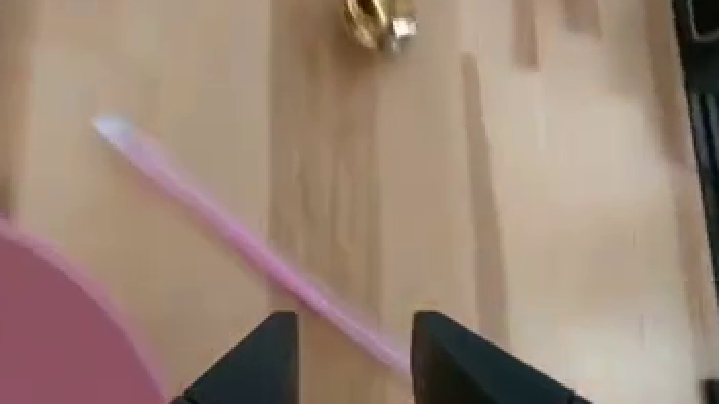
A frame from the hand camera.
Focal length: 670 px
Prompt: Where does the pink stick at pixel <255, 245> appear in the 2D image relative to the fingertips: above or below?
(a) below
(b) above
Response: b

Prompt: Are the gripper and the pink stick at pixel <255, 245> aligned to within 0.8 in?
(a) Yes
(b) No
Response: b

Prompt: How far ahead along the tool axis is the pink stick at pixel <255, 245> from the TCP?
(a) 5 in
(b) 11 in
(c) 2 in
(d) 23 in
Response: a

